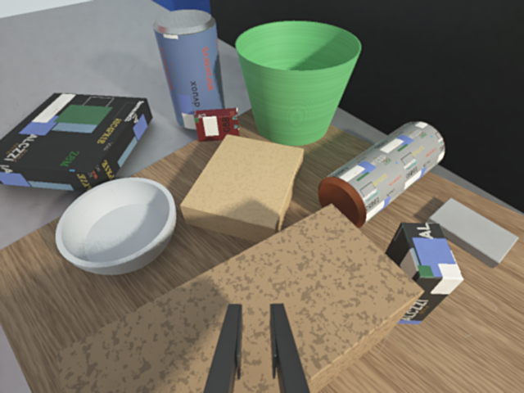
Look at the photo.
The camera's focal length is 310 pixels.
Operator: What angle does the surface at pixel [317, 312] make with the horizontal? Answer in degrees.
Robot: 0
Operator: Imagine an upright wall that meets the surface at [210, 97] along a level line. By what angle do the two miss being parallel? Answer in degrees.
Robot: 0
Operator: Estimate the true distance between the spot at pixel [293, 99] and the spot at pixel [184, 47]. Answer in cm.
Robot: 12.5
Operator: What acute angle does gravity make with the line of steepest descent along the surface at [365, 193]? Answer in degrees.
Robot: 53
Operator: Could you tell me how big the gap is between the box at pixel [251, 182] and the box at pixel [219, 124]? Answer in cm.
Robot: 2.6
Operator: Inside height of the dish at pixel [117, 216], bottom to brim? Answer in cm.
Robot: 2.5
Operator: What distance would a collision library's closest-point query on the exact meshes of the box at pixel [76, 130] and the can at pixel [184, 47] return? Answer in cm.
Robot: 3.2
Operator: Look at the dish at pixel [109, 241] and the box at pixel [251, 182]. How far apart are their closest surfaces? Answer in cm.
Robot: 0.4
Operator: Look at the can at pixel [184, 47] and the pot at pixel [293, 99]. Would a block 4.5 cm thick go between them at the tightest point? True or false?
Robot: False
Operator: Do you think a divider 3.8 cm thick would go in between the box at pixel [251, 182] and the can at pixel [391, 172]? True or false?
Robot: False
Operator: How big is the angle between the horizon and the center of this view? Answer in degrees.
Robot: 47
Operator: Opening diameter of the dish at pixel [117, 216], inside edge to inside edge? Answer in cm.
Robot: 8.7
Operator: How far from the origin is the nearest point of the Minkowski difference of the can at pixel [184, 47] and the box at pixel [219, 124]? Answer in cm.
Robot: 0.6
